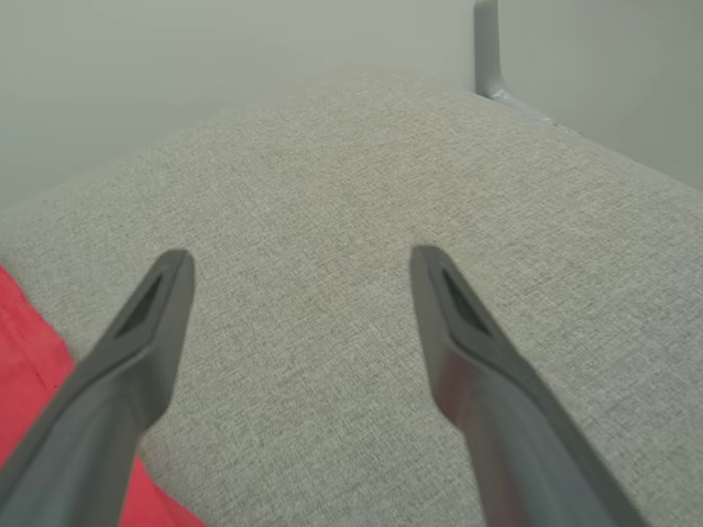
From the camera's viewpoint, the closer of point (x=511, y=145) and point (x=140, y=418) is point (x=140, y=418).
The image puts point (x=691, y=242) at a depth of 255 mm.
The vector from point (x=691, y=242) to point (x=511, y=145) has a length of 111 mm.
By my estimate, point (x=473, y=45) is 883 mm from the camera.
